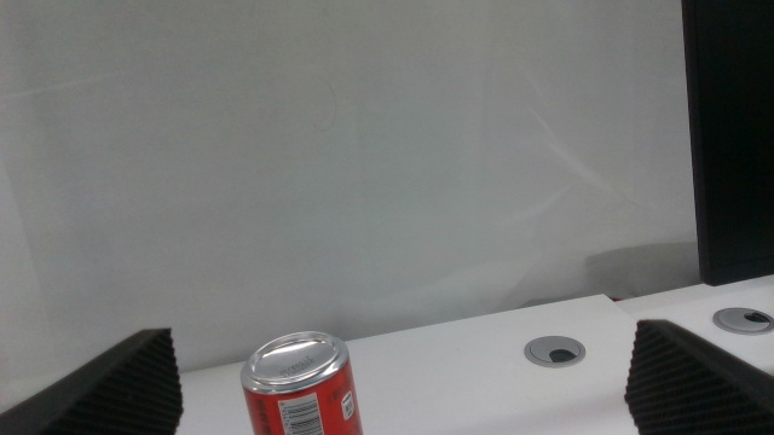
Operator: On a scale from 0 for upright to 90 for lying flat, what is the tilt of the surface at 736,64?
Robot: Roughly 4°.
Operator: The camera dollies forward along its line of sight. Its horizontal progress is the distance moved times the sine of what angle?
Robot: Roughly 76°.
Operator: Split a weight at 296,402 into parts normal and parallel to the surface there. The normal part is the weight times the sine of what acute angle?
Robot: Roughly 0°.
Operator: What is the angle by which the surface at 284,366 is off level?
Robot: Roughly 5°.
